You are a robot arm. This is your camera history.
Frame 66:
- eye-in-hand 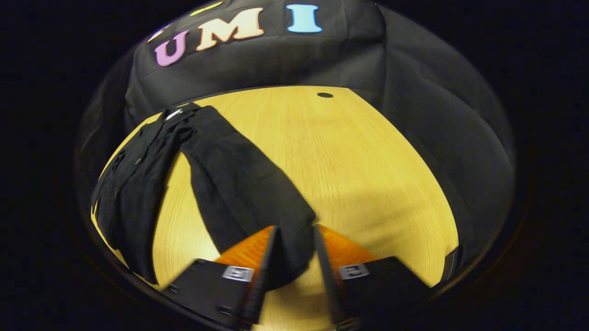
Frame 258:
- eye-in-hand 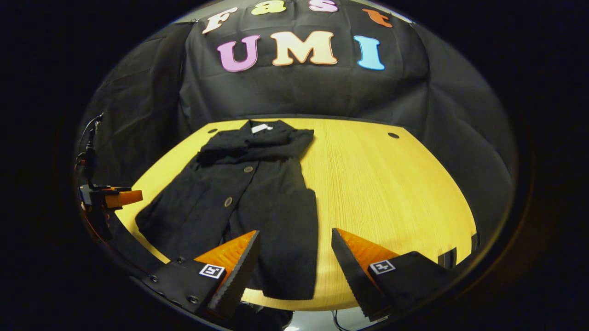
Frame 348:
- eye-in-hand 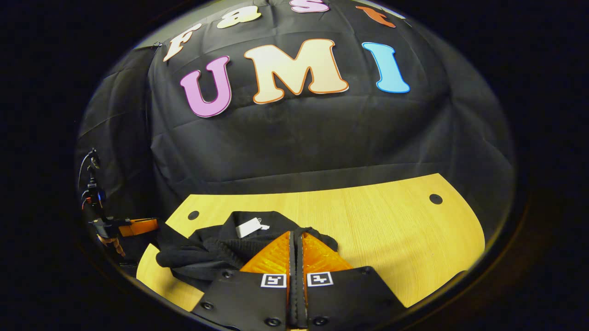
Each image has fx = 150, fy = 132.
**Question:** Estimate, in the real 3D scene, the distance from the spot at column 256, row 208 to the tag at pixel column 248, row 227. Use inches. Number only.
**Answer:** 4

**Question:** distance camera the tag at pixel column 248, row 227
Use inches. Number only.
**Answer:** 16

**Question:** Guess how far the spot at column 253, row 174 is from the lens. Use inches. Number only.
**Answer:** 28

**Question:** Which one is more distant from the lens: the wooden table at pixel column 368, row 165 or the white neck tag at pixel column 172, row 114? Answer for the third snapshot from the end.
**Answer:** white neck tag

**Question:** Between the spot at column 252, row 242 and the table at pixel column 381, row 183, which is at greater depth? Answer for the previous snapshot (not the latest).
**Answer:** table at pixel column 381, row 183

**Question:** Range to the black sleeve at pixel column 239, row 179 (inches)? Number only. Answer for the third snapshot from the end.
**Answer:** 8

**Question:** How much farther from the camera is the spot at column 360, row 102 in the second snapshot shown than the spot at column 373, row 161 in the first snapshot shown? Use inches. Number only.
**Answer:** 20

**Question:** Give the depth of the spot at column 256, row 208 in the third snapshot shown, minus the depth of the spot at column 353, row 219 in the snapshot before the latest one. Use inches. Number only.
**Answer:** 10

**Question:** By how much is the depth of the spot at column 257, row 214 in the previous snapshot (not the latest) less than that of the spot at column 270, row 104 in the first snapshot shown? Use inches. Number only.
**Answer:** 6

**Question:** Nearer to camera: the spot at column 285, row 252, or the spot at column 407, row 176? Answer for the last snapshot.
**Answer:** spot at column 285, row 252

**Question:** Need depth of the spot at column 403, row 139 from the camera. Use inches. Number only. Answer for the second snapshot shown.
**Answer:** 20

